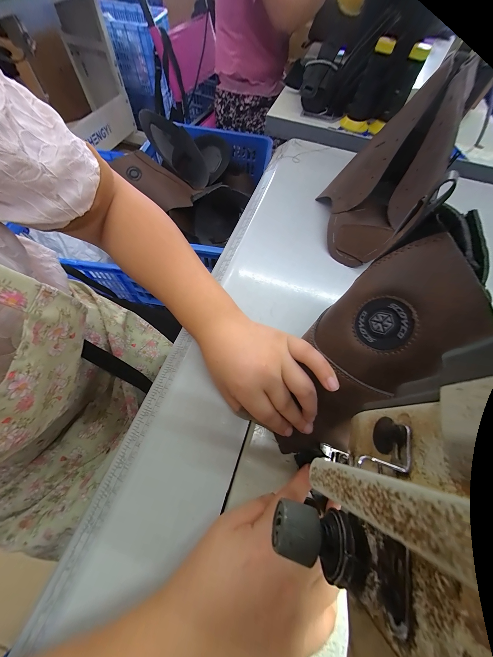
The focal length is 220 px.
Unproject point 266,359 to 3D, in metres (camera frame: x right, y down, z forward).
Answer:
(0.016, 0.026, 0.181)

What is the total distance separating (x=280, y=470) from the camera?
213 millimetres

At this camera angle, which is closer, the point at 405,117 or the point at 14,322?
the point at 14,322

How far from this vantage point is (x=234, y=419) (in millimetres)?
231

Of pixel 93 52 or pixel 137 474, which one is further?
pixel 93 52

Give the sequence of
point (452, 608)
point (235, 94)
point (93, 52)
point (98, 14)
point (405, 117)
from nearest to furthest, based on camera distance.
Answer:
point (452, 608) → point (405, 117) → point (235, 94) → point (98, 14) → point (93, 52)

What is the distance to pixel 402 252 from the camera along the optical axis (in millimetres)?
160

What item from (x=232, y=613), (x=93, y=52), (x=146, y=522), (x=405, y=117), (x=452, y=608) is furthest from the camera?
(x=93, y=52)

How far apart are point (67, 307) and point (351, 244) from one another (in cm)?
35.7

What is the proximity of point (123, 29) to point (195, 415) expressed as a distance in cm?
202.3

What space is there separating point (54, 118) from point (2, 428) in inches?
10.12

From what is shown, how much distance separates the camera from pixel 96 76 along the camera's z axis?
119.2cm

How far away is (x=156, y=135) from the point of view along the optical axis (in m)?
0.61

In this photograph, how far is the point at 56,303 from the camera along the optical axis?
18.8 cm

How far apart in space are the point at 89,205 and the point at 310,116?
544 mm

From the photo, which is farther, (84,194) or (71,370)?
(71,370)

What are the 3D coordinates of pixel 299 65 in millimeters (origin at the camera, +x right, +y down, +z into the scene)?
(117, -585, 484)

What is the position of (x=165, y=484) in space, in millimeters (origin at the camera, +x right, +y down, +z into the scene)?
(-76, 147, 206)

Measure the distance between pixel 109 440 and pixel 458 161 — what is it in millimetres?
848

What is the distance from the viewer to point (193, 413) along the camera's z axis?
0.23 m

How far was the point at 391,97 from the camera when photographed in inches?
17.66

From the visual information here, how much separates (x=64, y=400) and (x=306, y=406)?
10.36 inches

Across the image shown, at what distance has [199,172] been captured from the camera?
0.75 m
